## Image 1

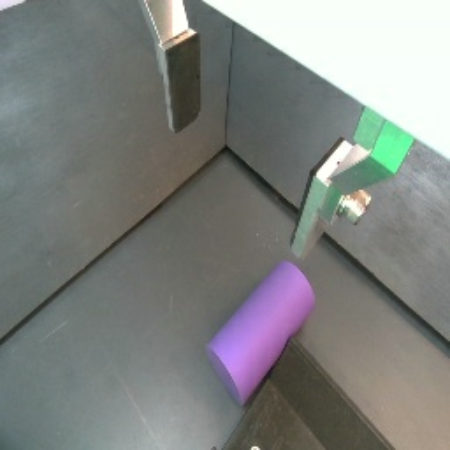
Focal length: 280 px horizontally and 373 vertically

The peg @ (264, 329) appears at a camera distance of 9.4 in.
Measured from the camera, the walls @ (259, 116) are 15.0 in away.
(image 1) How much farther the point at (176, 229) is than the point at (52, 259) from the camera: 2.0 in.
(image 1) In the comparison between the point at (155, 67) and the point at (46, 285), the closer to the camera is the point at (46, 285).
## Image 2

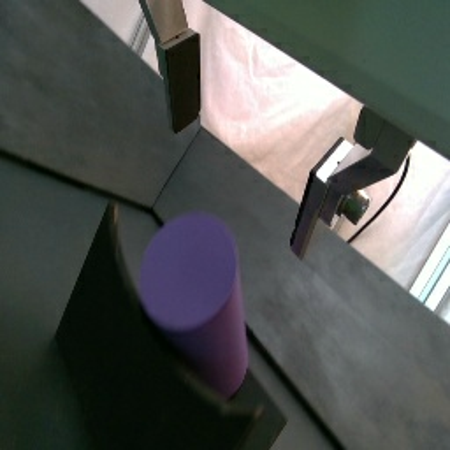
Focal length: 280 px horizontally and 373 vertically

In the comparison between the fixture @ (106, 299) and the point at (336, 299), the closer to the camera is the fixture @ (106, 299).
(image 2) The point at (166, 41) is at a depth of 5.4 in.
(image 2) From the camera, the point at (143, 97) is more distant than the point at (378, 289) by 3.9 in.
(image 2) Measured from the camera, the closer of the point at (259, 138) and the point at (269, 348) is the point at (269, 348).
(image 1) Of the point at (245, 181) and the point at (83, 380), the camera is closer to the point at (83, 380).
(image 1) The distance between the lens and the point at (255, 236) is 13.6 in.
